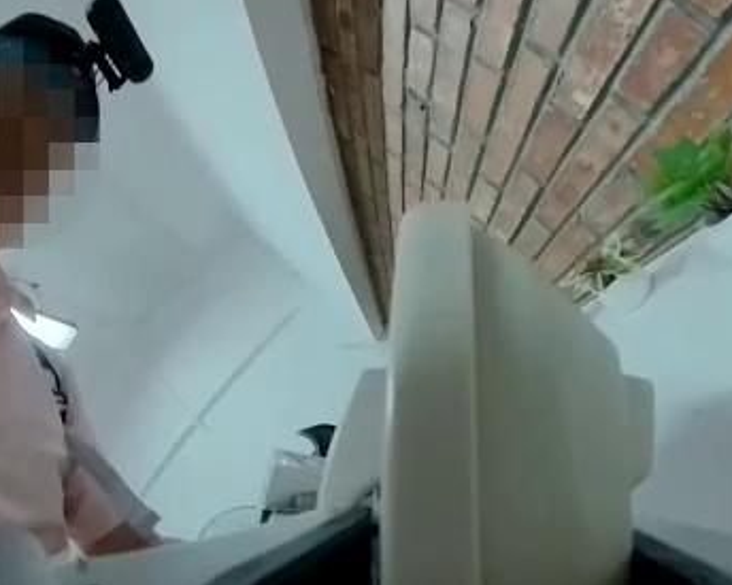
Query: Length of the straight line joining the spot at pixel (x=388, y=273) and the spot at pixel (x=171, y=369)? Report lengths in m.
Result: 2.246
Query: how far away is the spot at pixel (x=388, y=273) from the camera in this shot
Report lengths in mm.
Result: 1345
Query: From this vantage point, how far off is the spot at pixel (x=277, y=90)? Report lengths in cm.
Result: 57.2
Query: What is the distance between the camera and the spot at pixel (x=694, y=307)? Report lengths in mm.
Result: 164
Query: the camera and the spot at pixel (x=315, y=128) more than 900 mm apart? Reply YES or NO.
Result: NO
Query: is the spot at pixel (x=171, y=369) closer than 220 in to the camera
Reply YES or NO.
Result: YES
